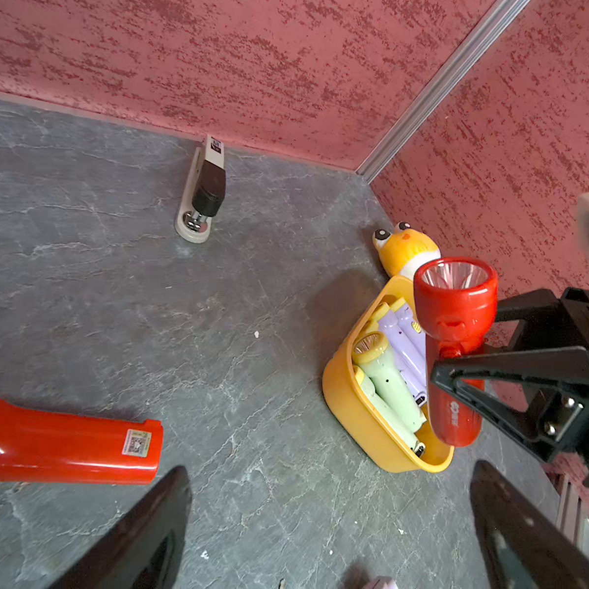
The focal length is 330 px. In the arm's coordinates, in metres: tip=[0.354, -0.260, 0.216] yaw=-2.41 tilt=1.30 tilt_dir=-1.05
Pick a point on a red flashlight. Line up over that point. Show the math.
Red flashlight: at (457, 279)
Spot straight below the gripper: (142, 561)
Gap right in the picture ≈ 0.082 m
Gap up in the picture ≈ 0.113 m
Picture right, in the arm's axes = (cos(yaw), sin(yaw)) = (cos(-2.41), sin(-2.41)) = (-0.744, -0.668)
Picture up, in the arm's axes = (-sin(yaw), cos(yaw)) = (0.668, -0.744)
Move = gap right * picture right + gap up * picture up = 0.082 * (-0.744, -0.668) + 0.113 * (0.668, -0.744) = (0.014, -0.139) m
New position = tip + move = (0.354, -0.260) + (0.014, -0.139) = (0.368, -0.399) m
Distance to move = sqrt(0.014^2 + (-0.139)^2) = 0.140 m
Lined up before the move (within 0.02 m)? 0.140 >= 0.02, so no
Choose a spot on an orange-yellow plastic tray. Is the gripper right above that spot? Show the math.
Orange-yellow plastic tray: at (349, 403)
Spot straight below the gripper: (142, 561)
Gap right in the picture ≈ 0.143 m
Gap up in the picture ≈ 0.125 m
Picture right, in the arm's axes = (cos(yaw), sin(yaw)) = (cos(-2.41), sin(-2.41)) = (-0.744, -0.668)
Picture up, in the arm's axes = (-sin(yaw), cos(yaw)) = (0.668, -0.744)
Move = gap right * picture right + gap up * picture up = 0.143 * (-0.744, -0.668) + 0.125 * (0.668, -0.744) = (-0.023, -0.189) m
New position = tip + move = (0.354, -0.260) + (-0.023, -0.189) = (0.331, -0.449) m
Distance to move = sqrt((-0.023)^2 + (-0.189)^2) = 0.190 m
Lined up (within 0.02 m)? 0.190 >= 0.02, so no
